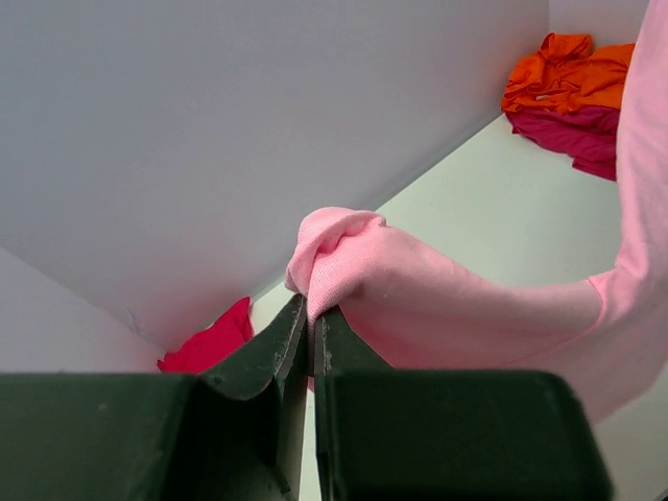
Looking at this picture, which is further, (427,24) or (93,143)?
(427,24)

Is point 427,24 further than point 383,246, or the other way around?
point 427,24

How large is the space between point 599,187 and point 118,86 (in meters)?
0.86

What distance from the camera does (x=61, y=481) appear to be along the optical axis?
0.03 meters

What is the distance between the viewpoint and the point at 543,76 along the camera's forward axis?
3.010 ft

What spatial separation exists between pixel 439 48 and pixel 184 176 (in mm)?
584

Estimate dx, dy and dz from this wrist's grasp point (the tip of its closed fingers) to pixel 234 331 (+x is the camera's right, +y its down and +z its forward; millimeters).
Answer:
(-196, 139, 711)

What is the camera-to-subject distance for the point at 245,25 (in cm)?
64.7

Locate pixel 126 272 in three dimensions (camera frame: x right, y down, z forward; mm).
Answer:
(-389, 30, 776)

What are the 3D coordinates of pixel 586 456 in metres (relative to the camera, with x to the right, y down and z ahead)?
(0.019, 0.015, 0.031)

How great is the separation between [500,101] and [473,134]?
0.11 m

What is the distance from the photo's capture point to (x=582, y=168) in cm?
81.0

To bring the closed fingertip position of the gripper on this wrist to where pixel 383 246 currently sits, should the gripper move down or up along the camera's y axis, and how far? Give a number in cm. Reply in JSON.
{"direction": "up", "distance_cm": 2.1}

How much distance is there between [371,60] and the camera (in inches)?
30.90

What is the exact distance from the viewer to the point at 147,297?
83.1cm

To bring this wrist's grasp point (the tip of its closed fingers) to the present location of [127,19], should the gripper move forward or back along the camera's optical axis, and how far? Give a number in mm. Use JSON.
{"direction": "forward", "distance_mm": 418}

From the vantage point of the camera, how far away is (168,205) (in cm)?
74.5

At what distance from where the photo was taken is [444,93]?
91.5 centimetres

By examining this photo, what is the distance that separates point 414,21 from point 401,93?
13.5 cm

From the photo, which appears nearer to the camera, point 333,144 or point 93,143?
point 93,143

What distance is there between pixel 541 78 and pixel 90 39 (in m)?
0.88

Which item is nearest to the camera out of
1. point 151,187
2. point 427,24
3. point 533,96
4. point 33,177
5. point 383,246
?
point 383,246

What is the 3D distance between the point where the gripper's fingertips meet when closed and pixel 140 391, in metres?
0.12

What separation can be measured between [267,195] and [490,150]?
52.8 cm

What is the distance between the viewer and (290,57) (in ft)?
2.32

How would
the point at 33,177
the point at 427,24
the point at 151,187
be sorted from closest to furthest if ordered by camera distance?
the point at 33,177
the point at 151,187
the point at 427,24

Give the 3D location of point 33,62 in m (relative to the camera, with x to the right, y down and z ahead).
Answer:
(-0.399, -0.263, 0.543)
